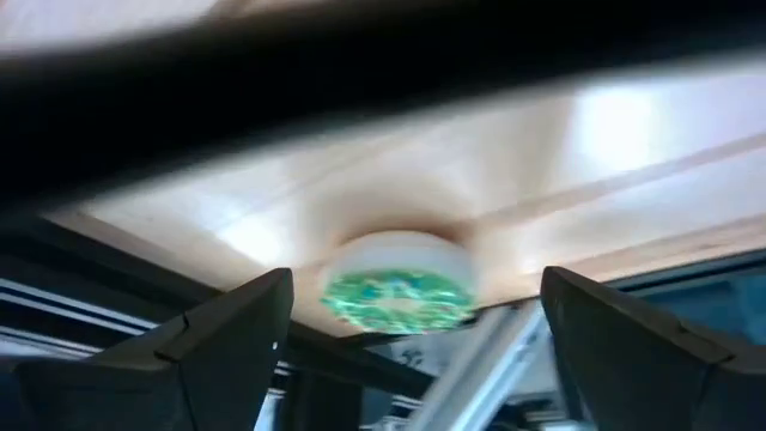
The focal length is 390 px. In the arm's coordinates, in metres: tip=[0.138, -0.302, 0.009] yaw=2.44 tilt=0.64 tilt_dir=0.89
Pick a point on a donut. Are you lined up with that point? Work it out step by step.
Donut: at (395, 287)
Where the gripper would land if it went straight down: (419, 256)
Error right in the image ≈ -0.007 m
Error up in the image ≈ -0.014 m
Image right, in the arm's axes = (cos(yaw), sin(yaw)) = (cos(2.44), sin(2.44)) = (-0.764, 0.645)
Image up, in the arm's axes = (-sin(yaw), cos(yaw)) = (-0.645, -0.764)
Move = error right × image right + error up × image up = -0.007 × (-0.764, 0.645) + (-0.014) × (-0.645, -0.764) = (0.014, 0.006) m
Target = tip + move = (0.138, -0.302) + (0.014, 0.006) = (0.152, -0.296) m
Length of the move = √(0.014² + 0.006²) = 0.015 m
Lined up (within 0.02 m)? 0.015 < 0.02, so yes
